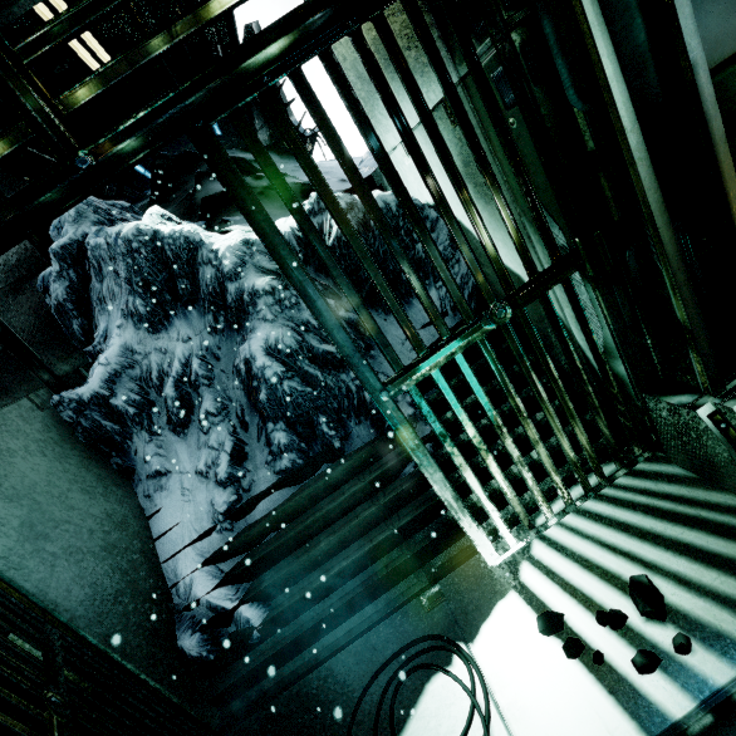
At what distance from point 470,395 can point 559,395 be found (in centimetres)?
101

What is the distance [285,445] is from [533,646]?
7.09ft

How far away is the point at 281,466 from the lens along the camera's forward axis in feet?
11.0

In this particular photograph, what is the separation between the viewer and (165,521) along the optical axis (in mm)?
3462

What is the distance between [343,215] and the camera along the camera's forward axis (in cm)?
190

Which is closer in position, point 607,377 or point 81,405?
point 607,377

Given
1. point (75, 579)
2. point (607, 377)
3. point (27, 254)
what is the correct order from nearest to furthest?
point (607, 377) → point (75, 579) → point (27, 254)

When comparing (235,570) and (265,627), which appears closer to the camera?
(265,627)

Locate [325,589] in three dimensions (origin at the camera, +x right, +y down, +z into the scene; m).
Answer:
(-0.31, 1.67, 2.98)

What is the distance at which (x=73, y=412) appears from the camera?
11.2 feet

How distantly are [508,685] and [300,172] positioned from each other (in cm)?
807

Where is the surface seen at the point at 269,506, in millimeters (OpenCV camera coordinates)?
(-819, 1161, 3340)

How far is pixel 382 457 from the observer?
3314mm

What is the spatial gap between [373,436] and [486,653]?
167cm

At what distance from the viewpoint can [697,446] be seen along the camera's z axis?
2218 mm

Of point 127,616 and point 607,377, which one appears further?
point 127,616

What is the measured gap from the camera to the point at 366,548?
298 centimetres

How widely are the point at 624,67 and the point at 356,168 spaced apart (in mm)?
1175

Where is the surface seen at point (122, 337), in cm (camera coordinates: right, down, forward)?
(-220, -27, 367)

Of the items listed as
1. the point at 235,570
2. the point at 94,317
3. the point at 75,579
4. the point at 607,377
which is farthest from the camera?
the point at 94,317

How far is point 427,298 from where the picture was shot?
6.80 ft

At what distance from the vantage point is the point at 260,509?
11.0 feet

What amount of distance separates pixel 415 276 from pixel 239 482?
2377 millimetres
